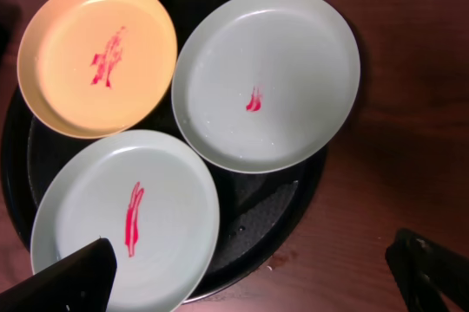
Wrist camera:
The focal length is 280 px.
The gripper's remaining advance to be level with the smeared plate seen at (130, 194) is 17 cm.
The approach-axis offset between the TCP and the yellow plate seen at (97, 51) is 27 cm.
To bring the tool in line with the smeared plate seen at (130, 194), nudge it left.
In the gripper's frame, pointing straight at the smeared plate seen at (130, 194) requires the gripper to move down.
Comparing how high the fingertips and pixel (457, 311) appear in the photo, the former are higher.
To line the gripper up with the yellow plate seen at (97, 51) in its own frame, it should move 17 cm left and 5 cm up.
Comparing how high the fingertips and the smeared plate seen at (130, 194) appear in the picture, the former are lower.
